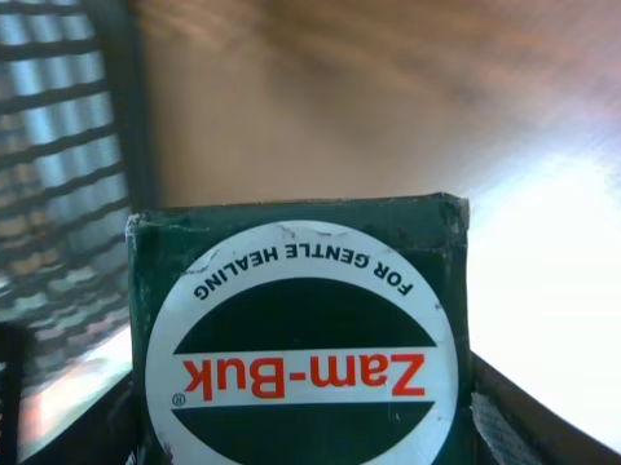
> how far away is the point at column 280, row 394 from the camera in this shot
66 millimetres.
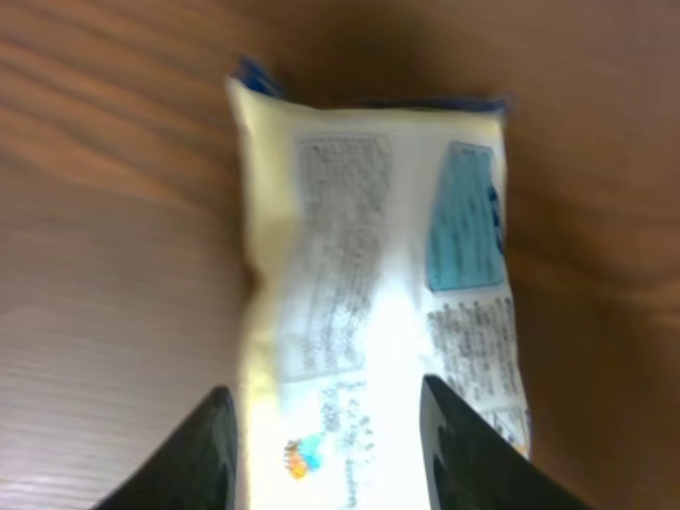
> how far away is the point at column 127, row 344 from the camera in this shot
178 millimetres.
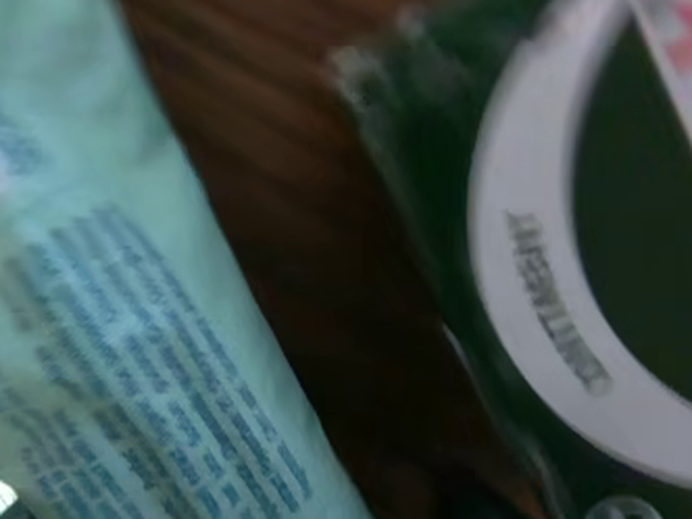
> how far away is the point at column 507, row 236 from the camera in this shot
69 millimetres.
